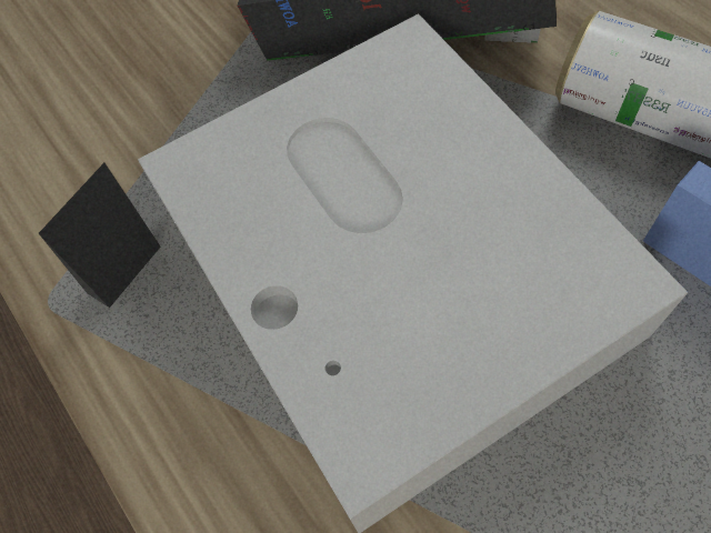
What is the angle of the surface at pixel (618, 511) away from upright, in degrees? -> 90
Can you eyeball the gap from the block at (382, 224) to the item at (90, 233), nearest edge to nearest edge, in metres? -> 0.013
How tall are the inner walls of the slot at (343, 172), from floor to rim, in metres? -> 0.004
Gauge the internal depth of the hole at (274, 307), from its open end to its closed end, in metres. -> 0.010
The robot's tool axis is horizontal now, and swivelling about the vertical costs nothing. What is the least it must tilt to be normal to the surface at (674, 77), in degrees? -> 59
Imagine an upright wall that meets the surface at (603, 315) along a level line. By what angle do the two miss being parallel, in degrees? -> 90
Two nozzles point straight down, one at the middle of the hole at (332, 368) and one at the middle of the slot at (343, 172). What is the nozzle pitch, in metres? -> 0.100
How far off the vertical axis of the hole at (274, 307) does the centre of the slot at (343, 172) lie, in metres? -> 0.077
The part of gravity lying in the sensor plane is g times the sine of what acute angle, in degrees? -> 27
